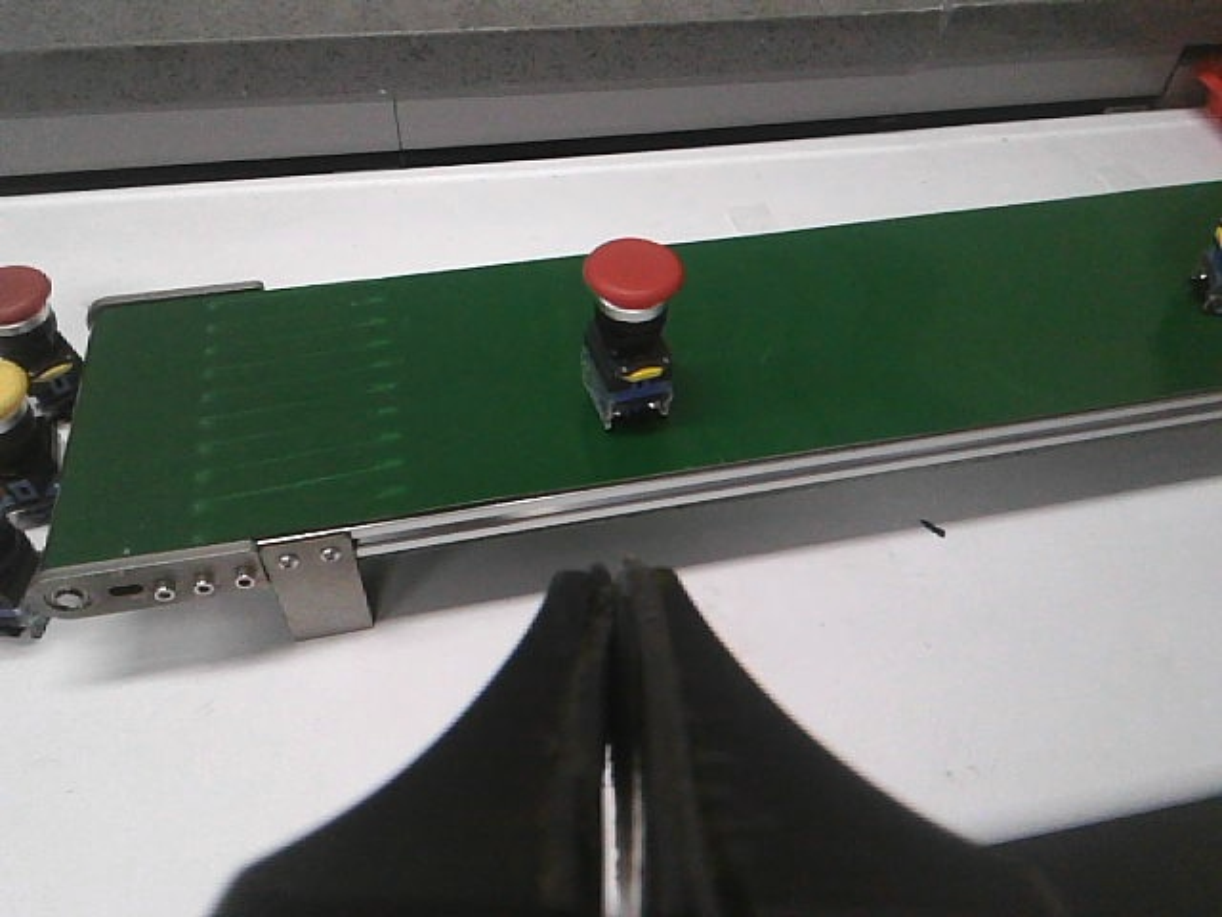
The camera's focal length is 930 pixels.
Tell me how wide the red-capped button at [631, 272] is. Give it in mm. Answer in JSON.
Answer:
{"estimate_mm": 38}
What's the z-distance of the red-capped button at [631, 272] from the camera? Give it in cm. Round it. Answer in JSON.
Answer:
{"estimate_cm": 36}
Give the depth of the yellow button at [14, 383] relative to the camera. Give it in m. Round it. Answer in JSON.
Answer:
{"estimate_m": 0.40}
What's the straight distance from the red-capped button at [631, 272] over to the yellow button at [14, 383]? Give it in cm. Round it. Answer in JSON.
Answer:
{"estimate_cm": 26}
